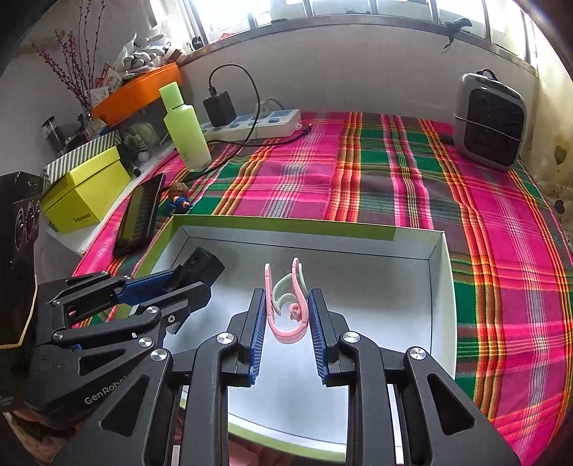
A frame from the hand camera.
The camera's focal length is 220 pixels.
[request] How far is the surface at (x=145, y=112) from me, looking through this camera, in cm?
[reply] 38.5 cm
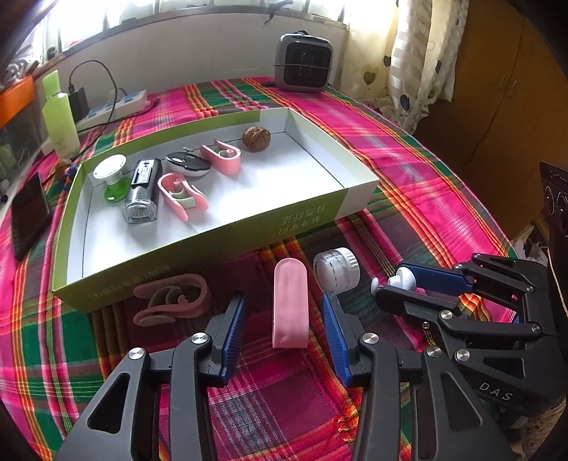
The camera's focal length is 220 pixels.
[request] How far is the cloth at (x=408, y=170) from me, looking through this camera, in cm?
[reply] 24.4 cm
